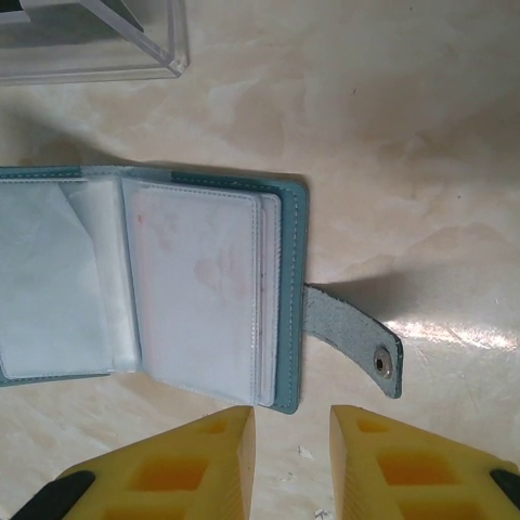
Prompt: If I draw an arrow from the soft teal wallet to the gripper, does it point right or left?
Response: right

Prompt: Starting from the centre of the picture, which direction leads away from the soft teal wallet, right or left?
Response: right

